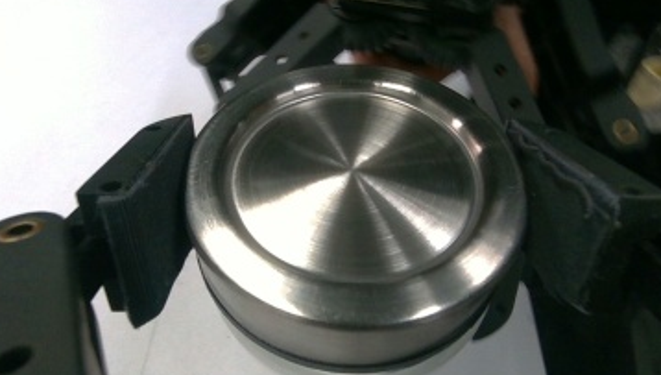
| the spot at pixel [194, 8] or the spot at pixel [364, 205] in front | The spot at pixel [364, 205] |
| viewer distance to the spot at pixel [331, 89] | 0.101 metres |
| larger camera distance the spot at pixel [410, 21] or the lid located at [351, 200] | The spot at pixel [410, 21] |
| the spot at pixel [47, 76] range from camera | 0.324 metres |
| camera-to-spot at pixel [595, 252] distance | 0.073 metres |
| the spot at pixel [501, 93] z distance from camera | 0.110 metres |
